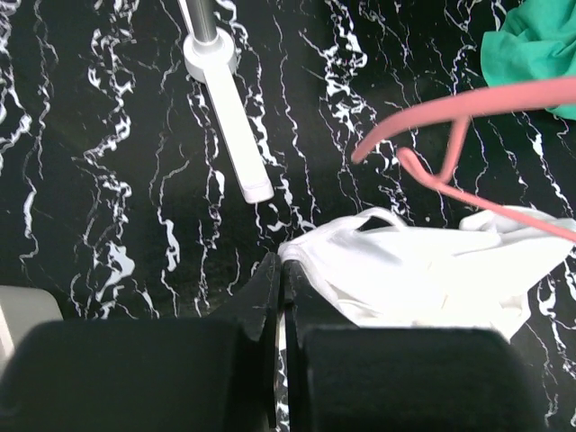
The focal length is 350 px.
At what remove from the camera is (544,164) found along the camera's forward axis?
0.40 meters

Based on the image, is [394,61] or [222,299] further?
[394,61]

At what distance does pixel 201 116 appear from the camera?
394 mm

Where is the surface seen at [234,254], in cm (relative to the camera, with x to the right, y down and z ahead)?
(-5.6, 3.5, 35.7)

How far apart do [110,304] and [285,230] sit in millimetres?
187

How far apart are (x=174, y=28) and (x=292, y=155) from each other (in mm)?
218

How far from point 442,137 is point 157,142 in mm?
322

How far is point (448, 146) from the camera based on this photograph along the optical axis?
39.9 centimetres

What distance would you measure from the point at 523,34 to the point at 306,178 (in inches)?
12.39

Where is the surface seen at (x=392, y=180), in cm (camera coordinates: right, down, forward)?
(11.4, -4.3, 38.7)

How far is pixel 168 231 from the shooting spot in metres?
0.36

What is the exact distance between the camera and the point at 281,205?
0.37 metres

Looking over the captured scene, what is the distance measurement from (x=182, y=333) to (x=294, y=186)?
348 millimetres

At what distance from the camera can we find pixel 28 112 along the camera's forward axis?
1.264 feet

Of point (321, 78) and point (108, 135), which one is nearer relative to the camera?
point (108, 135)

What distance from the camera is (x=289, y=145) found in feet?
1.28

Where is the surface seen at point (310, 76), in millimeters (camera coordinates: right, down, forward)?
(25, -170, 415)

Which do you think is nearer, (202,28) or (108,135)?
(202,28)

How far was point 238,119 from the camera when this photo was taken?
1.224ft

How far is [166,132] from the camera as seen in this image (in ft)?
1.27

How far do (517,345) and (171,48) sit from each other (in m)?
0.50
